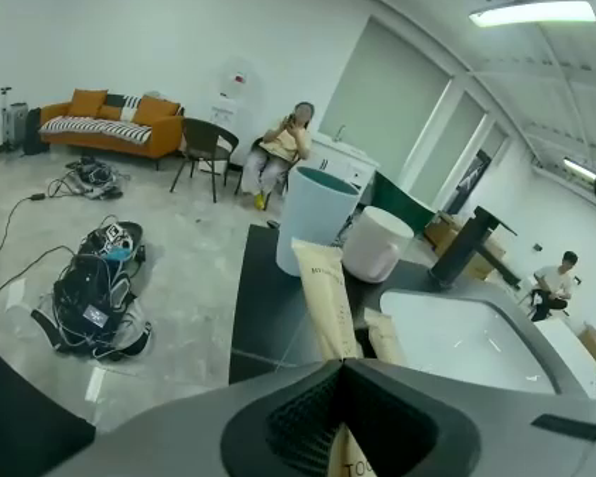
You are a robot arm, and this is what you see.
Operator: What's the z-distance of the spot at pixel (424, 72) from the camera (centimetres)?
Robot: ~222.2 cm
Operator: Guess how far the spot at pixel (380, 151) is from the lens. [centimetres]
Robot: ~282.8 cm
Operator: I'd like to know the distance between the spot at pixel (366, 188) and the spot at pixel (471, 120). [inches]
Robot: ~85.5 in
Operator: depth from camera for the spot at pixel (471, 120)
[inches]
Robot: ~100.3 in
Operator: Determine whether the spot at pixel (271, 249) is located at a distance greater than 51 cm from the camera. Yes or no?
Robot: No
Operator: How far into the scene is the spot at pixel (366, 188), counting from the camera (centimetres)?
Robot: ~288.9 cm
